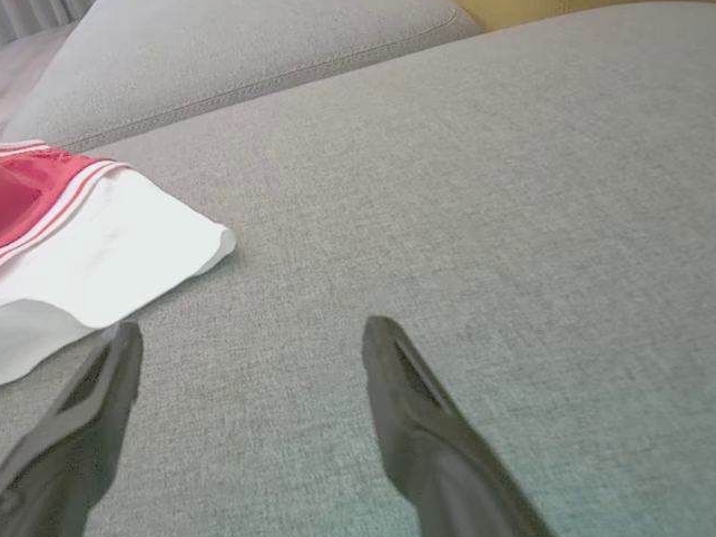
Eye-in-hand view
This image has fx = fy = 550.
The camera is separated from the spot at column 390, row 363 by 9 cm.
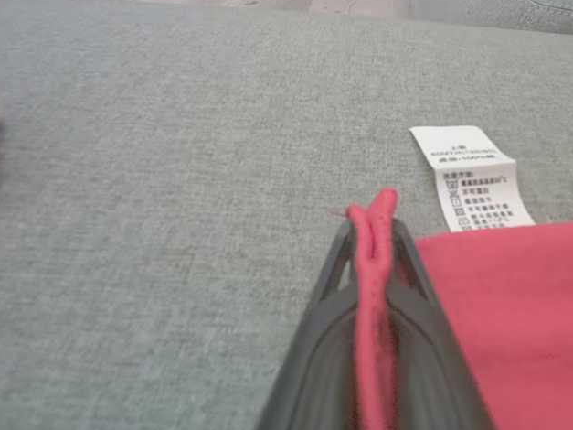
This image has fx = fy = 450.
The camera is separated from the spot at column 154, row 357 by 10 cm.
